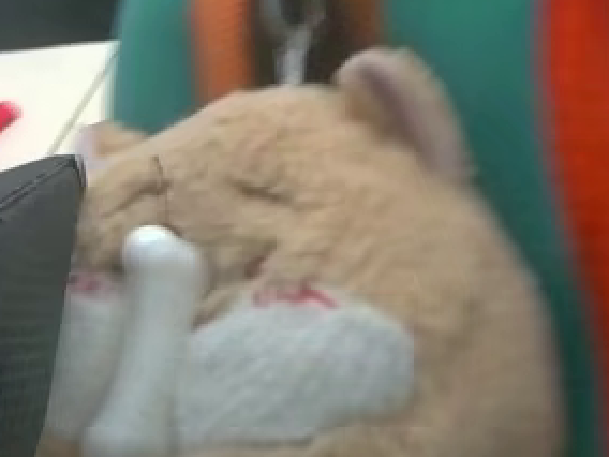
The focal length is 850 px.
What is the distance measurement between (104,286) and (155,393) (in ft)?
0.04

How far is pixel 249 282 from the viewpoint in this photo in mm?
94

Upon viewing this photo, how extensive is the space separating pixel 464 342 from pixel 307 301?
17 mm

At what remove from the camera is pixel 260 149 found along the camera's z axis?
101 millimetres

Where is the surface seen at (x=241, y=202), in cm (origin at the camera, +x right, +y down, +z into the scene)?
(-0.7, -0.3, 9.9)

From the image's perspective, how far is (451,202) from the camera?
104 millimetres

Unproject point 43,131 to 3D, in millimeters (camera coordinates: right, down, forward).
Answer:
(-174, -64, 555)

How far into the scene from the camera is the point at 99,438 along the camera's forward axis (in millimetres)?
89

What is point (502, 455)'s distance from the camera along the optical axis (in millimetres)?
93

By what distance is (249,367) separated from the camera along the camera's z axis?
8.9 cm

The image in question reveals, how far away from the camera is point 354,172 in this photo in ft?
0.33

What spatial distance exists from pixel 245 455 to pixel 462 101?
0.181 feet

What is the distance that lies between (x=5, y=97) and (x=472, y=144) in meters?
0.55

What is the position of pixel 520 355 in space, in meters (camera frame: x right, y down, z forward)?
(0.024, 0.014, 0.096)

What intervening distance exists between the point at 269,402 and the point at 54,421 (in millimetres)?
22

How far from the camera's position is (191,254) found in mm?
96

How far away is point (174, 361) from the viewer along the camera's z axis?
0.09m
